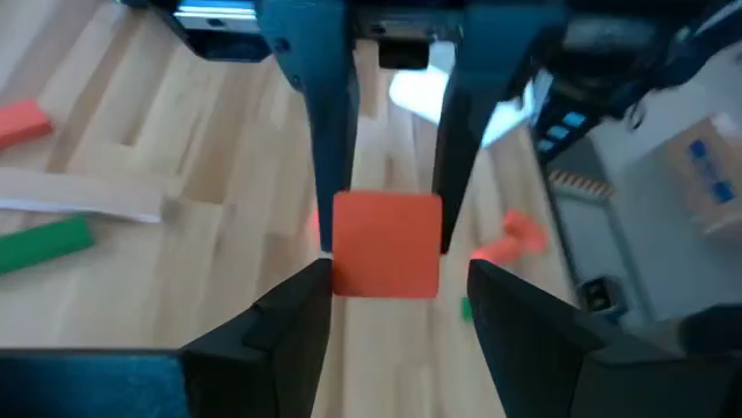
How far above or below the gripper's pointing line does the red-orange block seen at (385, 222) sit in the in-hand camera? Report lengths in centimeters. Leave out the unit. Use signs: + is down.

-1.6

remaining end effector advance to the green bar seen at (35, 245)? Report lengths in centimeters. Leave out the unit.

15.9

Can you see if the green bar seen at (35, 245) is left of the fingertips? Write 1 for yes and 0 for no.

1

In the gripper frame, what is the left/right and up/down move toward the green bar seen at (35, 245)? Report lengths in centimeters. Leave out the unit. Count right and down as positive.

-26.7, 6.4

